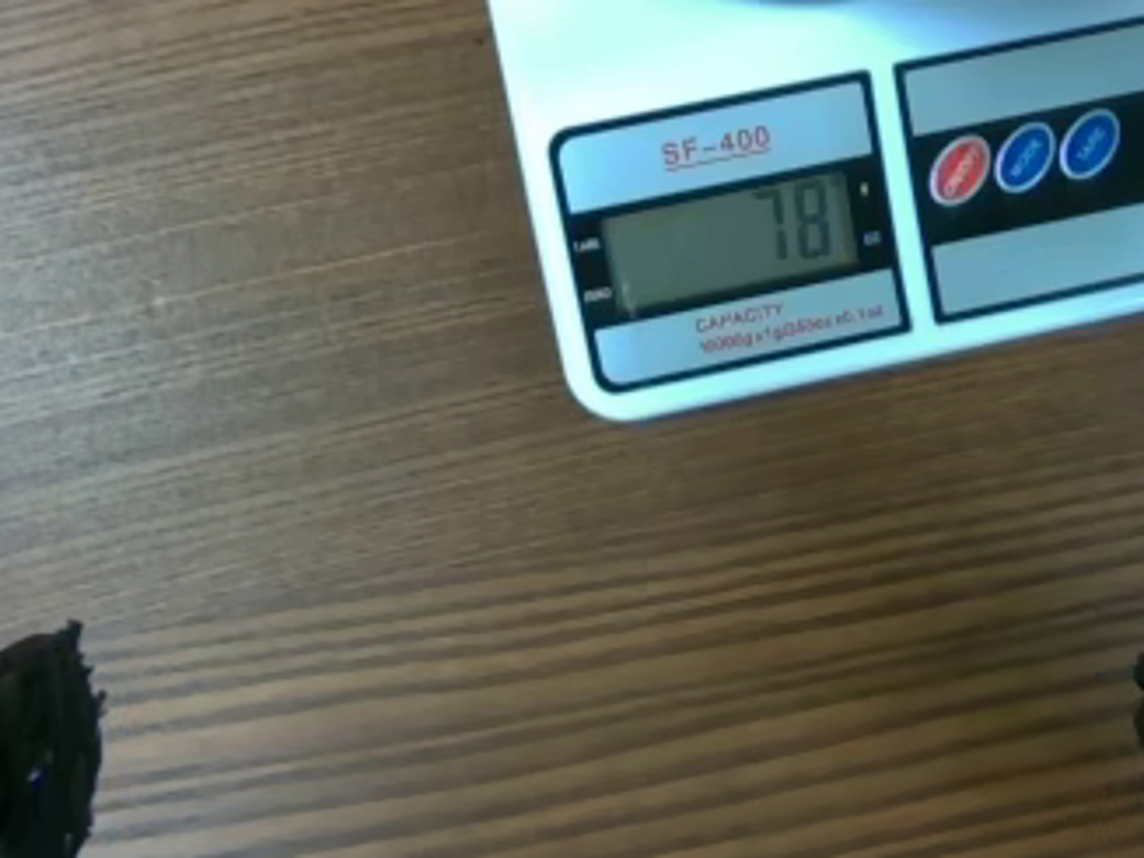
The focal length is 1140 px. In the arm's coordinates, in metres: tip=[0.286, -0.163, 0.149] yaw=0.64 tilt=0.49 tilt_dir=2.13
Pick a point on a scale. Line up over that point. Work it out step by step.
Scale: pixel (890, 197)
Spot straight below the gripper: (613, 476)
Error right in the image ≈ 0.057 m
Error up in the image ≈ 0.061 m
Image right, in the arm's axes = (cos(yaw), sin(yaw)) = (cos(0.64), sin(0.64)) = (0.802, 0.597)
Image up, in the arm's axes = (-sin(yaw), cos(yaw)) = (-0.597, 0.802)
Move = error right · image right + error up · image up = 0.057 · (0.802, 0.597) + 0.061 · (-0.597, 0.802) = (0.009, 0.083) m
Target = tip + move = (0.286, -0.163) + (0.009, 0.083) = (0.295, -0.080) m
Length of the move = √(0.009² + 0.083²) = 0.083 m
Lined up before moving (within 0.02 m)? 0.083 ≥ 0.02, so no
